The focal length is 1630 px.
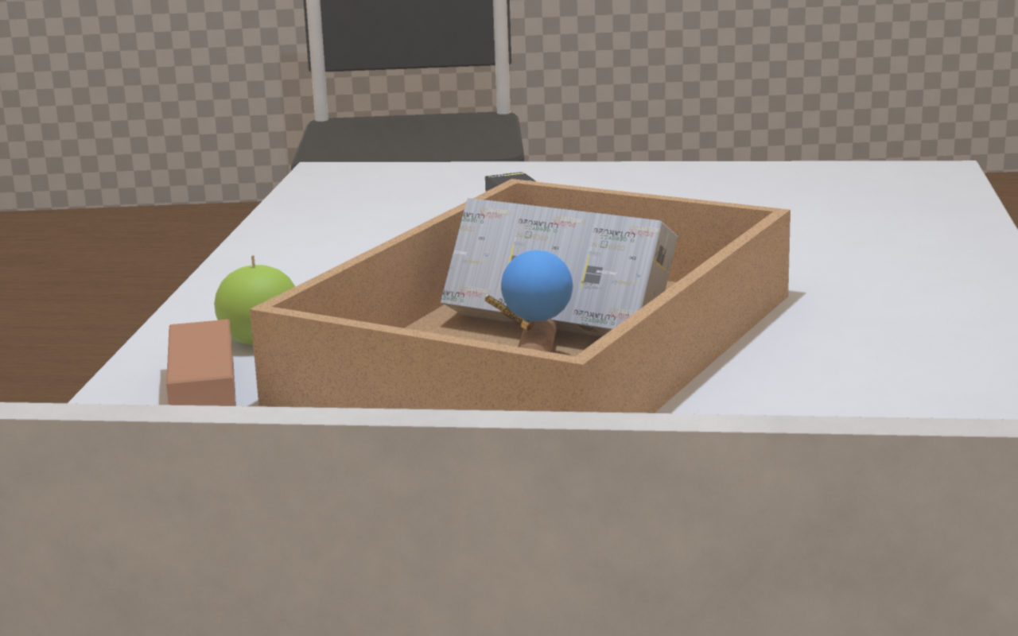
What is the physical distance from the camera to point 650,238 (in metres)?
1.231

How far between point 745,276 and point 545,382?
28.2 cm

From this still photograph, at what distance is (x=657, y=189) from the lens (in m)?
1.684

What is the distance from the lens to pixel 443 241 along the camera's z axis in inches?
52.73

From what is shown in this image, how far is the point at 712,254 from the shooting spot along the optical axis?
1.365m

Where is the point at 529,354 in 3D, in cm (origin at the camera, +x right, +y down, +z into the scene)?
(1.3, 2.3, 103.9)

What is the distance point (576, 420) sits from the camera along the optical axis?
0.752 m

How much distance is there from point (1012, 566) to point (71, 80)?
13.189 feet

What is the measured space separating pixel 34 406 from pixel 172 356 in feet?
1.236

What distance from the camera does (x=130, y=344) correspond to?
4.257ft

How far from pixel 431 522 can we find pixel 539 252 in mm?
455

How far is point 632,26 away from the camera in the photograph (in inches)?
173.92

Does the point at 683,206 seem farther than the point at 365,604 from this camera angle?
Yes

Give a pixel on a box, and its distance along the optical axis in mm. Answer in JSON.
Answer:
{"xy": [586, 244], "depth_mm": 1253}

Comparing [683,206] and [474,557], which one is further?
[683,206]

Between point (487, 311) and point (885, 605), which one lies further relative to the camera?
point (487, 311)

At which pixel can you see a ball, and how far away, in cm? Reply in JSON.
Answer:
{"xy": [537, 285], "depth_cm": 117.8}

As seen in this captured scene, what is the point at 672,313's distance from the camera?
1.136 metres

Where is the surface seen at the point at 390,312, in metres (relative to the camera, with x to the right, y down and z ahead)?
(-0.093, -0.004, 1.283)
